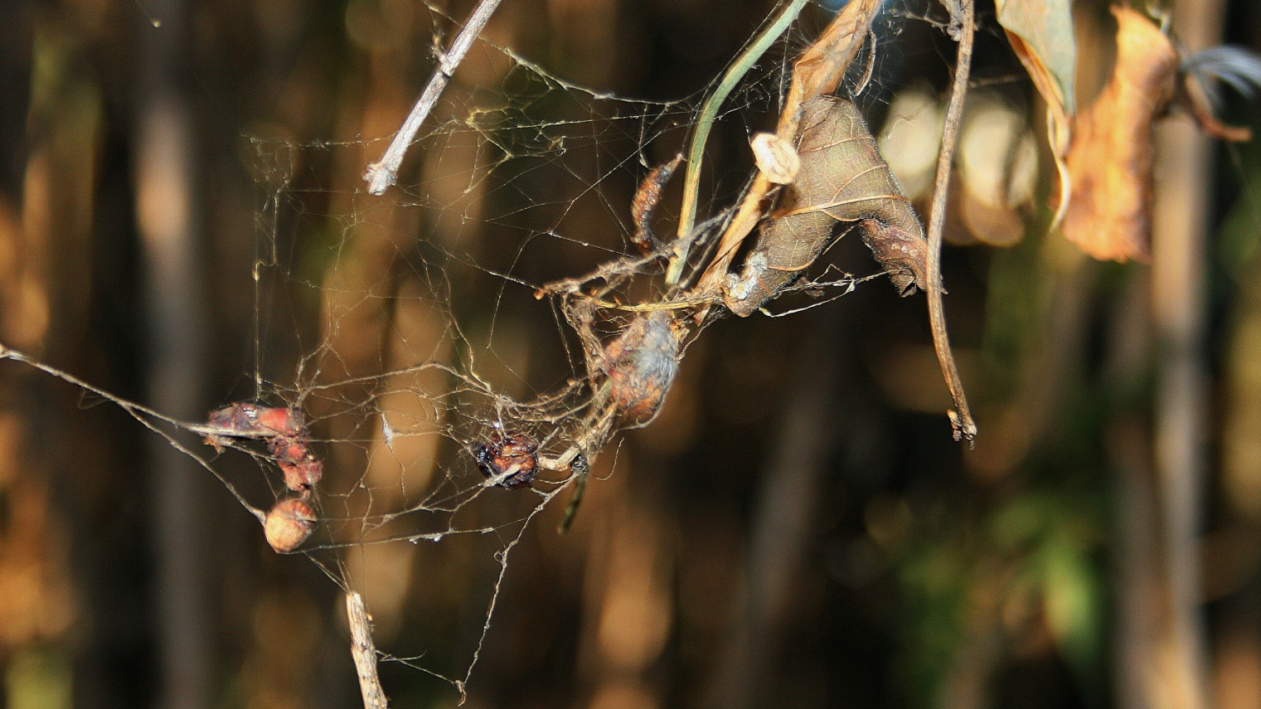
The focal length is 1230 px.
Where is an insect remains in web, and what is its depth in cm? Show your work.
Location: (281, 455)
Endpoints: (243, 401), (309, 538)
Size in the image = √((309 - 243)² + (538 - 401)²) = 152 px
True size ≈ 2.1 cm
Depth = focal length · true size / size in the image = 1230 · 2.1 / 152 = 17.0 cm
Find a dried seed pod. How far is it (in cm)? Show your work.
Location: (644, 366)
Endpoints: (627, 422), (662, 310)
Size in the image = √((662 - 627)² + (422 - 310)²) = 117 px
True size ≈ 1.5 cm
Depth = focal length · true size / size in the image = 1230 · 1.5 / 117 = 15.8 cm
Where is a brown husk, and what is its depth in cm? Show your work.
Location: (1120, 147)
Endpoints: (1098, 258), (1145, 19)
Size in the image = √((1145 - 1098)² + (258 - 19)²) = 244 px
True size ≈ 3.5 cm
Depth = focal length · true size / size in the image = 1230 · 3.5 / 244 = 17.6 cm
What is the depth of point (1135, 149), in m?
0.176
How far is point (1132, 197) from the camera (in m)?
0.173
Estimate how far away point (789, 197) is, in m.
0.150
